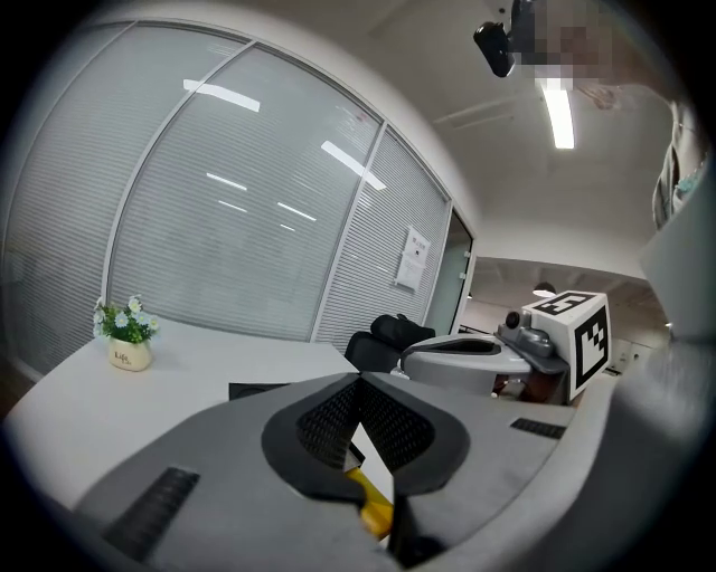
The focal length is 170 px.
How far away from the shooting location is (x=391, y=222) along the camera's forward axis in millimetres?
1216

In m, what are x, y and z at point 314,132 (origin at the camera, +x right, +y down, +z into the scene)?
(-0.257, -0.911, 0.778)

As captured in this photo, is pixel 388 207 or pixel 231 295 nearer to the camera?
pixel 231 295

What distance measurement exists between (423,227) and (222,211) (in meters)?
1.499

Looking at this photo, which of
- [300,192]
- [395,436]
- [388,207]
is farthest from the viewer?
[388,207]

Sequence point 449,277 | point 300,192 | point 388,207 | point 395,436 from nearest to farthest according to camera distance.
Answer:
point 395,436 < point 300,192 < point 388,207 < point 449,277

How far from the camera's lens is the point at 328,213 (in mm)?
927

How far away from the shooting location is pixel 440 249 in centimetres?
167.1

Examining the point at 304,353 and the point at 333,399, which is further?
the point at 304,353

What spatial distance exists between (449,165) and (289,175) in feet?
6.047

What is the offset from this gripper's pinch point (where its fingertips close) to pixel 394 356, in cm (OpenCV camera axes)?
(18.2, 32.3, 73.4)

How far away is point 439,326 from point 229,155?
2.740 metres

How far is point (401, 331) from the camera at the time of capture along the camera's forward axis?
887 mm

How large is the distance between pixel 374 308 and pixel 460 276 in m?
1.723

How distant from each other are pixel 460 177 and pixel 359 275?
6.499ft

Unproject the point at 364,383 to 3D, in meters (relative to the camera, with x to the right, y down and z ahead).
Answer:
(0.004, 0.062, 0.098)

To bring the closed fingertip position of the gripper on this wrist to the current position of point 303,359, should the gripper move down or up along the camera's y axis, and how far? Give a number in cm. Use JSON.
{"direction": "down", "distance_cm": 28.1}

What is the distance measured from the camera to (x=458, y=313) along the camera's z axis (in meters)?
2.182

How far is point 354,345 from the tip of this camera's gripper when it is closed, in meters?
0.869

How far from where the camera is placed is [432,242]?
1.569 metres

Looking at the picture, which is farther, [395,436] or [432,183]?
[432,183]

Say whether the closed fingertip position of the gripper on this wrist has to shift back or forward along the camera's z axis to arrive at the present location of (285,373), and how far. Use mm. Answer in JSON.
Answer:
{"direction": "forward", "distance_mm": 441}

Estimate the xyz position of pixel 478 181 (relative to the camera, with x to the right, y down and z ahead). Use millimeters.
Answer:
(1943, -1701, 2142)

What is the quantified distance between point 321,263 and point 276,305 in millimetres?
342

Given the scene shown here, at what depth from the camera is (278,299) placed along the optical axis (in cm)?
83.9

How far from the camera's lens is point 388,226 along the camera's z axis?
3.958 feet

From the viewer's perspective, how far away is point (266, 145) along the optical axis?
0.657 m
